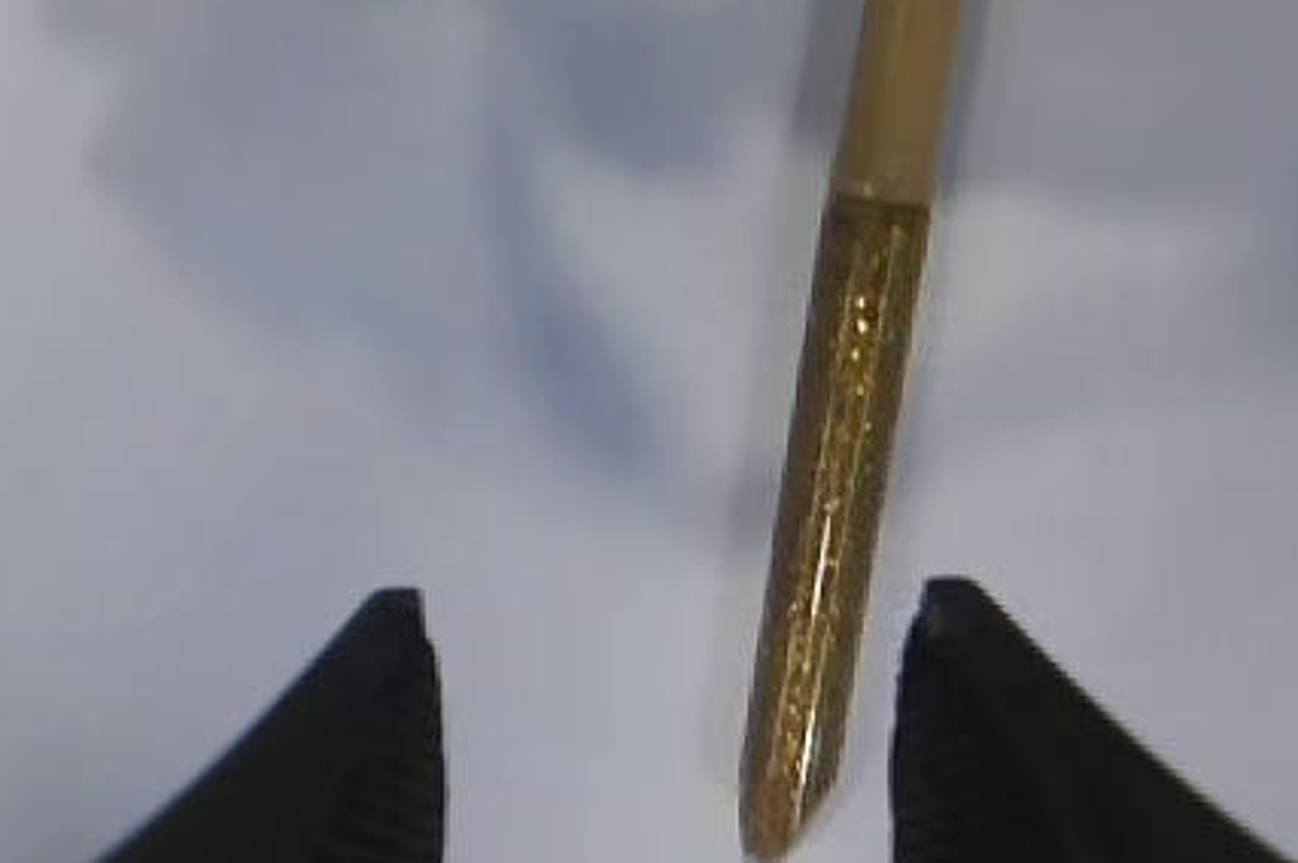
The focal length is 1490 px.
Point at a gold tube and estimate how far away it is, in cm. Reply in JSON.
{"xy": [864, 262], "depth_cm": 19.3}
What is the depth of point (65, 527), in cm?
23.8
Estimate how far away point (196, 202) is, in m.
0.223
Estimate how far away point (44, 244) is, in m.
0.229
